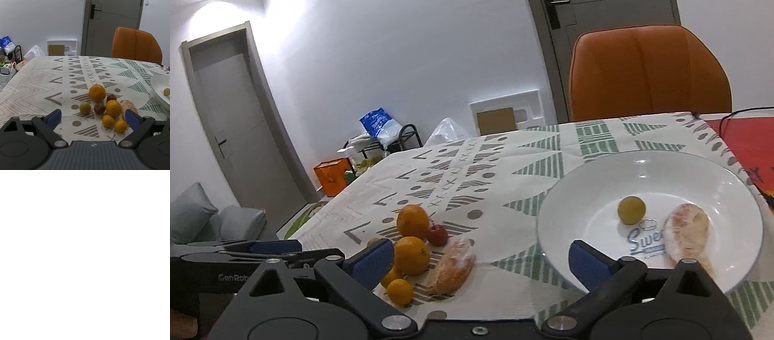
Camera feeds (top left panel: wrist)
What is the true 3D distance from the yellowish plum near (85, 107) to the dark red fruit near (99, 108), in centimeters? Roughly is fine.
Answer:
3
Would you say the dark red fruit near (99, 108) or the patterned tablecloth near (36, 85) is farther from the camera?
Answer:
patterned tablecloth
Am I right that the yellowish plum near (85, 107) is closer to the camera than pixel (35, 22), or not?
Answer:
yes
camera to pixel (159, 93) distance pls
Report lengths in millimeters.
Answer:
316
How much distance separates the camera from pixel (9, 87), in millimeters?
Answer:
297
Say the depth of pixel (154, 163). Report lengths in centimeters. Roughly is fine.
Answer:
4
